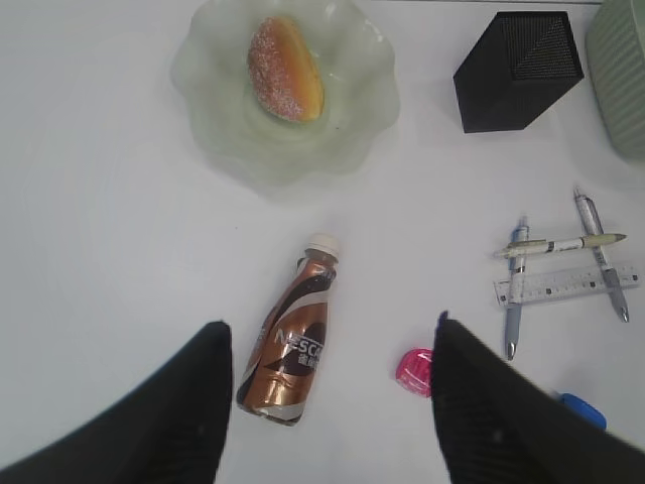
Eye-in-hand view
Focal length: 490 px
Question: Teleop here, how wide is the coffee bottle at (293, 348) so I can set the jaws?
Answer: about 5.4cm

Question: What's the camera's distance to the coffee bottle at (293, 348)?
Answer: about 40.9cm

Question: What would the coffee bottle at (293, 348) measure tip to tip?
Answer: about 15.7cm

